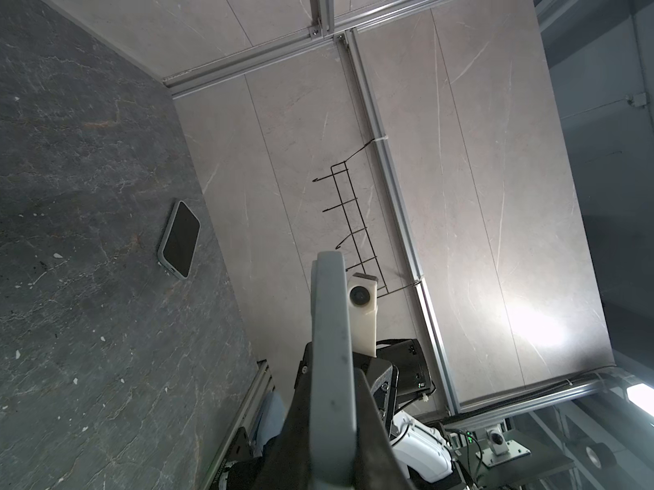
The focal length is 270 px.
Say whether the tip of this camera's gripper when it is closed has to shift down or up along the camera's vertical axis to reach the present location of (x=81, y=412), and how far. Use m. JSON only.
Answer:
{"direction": "down", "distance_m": 0.119}

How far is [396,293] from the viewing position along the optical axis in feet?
2.473

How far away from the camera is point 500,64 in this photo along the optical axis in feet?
2.218

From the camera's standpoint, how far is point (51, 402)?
0.284 meters

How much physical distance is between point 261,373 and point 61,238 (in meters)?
0.550

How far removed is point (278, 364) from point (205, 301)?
1.077ft

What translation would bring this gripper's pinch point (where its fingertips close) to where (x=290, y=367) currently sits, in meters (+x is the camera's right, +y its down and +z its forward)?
(-0.105, 0.280, 0.712)

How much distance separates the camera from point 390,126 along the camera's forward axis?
70.9cm

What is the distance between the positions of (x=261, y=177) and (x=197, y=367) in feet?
1.479

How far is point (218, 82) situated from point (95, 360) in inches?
25.49

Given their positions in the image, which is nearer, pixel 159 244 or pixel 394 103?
pixel 159 244

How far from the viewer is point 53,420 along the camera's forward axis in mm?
281

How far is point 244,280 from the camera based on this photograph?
30.82 inches

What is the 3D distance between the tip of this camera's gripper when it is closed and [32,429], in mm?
336

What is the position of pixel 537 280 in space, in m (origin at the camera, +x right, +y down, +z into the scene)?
(0.575, 0.090, 0.736)

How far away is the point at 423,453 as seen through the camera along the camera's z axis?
44.5 centimetres

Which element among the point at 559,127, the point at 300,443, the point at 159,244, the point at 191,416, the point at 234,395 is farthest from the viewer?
the point at 559,127

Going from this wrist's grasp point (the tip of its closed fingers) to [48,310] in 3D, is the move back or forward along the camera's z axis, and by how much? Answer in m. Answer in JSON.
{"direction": "forward", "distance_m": 0.203}

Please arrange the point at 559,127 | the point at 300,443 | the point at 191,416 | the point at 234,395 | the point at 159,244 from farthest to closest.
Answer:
the point at 559,127, the point at 234,395, the point at 159,244, the point at 191,416, the point at 300,443

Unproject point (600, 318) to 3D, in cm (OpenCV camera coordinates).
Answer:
(74.8, 18.8, 73.8)

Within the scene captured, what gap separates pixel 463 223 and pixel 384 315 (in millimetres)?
318

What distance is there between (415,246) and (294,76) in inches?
20.93

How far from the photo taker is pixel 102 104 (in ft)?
1.462

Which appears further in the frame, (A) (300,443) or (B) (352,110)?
(B) (352,110)

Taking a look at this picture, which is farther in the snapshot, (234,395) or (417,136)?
(417,136)

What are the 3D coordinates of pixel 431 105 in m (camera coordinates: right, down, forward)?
(0.275, -0.342, 0.698)

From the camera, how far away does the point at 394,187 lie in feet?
2.305
